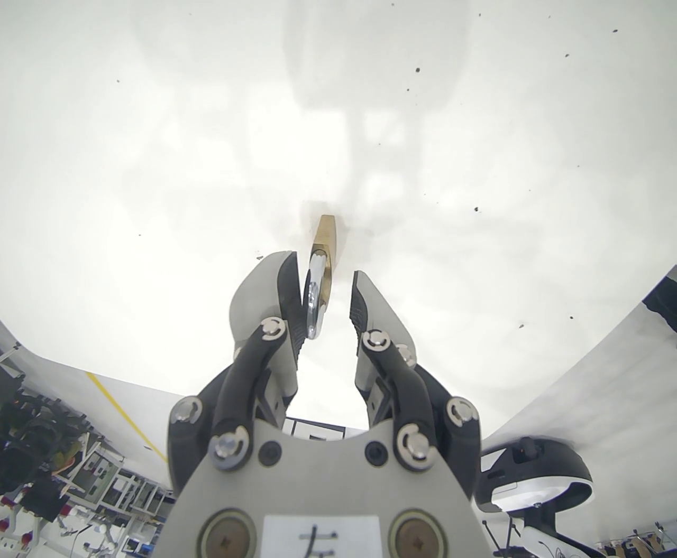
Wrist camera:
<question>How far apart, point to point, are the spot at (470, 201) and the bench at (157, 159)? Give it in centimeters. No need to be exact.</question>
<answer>approx 17 centimeters</answer>
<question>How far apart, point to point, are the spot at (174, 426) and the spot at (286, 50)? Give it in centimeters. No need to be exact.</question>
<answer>approx 14 centimeters</answer>
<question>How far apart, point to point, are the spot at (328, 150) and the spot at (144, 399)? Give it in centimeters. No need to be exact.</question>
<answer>approx 327 centimeters</answer>
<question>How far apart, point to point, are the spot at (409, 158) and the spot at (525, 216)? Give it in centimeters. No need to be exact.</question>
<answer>approx 7 centimeters</answer>
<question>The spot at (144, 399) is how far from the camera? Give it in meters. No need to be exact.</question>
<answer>I'd say 2.47 meters.</answer>
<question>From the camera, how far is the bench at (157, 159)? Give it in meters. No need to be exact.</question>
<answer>The depth is 0.13 meters.</answer>
